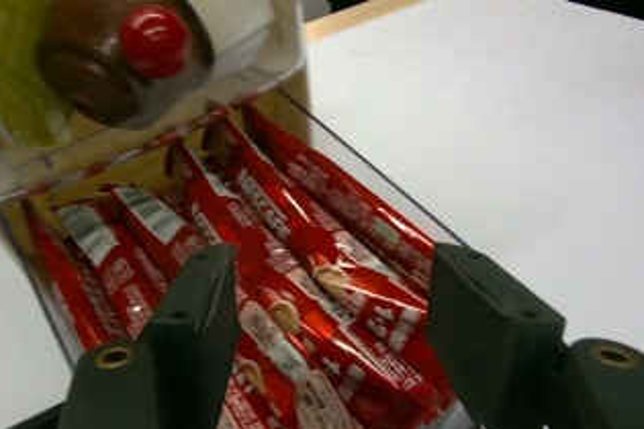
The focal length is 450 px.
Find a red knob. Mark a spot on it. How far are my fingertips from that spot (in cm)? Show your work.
Where the fingertips would meet: pixel (336, 274), depth ~ 11.4 cm
Red knob: pixel (156, 35), depth ~ 10.9 cm
Forward = object depth - fingertip depth = 10.9 - 11.4 = -0.5 cm
Right of the fingertips ~ -4.5 cm
Down from the fingertips ~ -5.9 cm
Straight-line distance = sqrt(forward**2 + right**2 + down**2) = sqrt((-0.5)**2 + (-4.5)**2 + (-5.9)**2) = 7.4 cm
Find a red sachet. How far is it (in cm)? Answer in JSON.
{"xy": [80, 295], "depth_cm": 14.5}
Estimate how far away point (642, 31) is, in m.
0.39
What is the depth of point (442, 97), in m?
0.34
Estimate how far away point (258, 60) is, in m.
0.16
